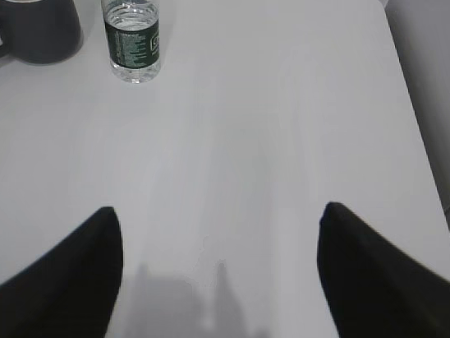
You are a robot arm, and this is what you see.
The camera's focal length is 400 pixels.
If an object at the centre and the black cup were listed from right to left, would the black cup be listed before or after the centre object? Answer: after
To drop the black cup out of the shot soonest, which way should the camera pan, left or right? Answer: right
